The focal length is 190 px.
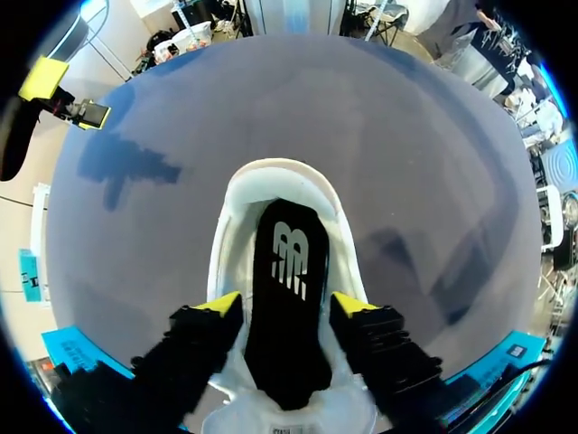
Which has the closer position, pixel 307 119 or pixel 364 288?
pixel 364 288

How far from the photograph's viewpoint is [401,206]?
18.7cm

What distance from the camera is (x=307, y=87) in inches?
8.37

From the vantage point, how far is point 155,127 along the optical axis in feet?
0.721

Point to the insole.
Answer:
(288, 281)

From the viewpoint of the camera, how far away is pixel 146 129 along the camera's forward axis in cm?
22.1

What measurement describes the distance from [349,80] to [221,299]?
305 mm

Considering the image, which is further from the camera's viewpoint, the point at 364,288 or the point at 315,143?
the point at 315,143

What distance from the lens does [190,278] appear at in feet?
0.621

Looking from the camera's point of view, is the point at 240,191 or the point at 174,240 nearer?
the point at 240,191

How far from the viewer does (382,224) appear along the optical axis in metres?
0.186

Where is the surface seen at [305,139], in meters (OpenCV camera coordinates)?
(0.021, -0.093, 0.202)

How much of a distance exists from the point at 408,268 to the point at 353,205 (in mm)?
97

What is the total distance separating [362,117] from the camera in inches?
8.00

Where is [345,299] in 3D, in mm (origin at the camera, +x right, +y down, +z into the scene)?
(31, 42, 93)

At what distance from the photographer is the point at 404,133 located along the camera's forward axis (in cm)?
19.9

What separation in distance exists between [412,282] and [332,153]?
17.3 centimetres

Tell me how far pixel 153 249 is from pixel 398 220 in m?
0.292
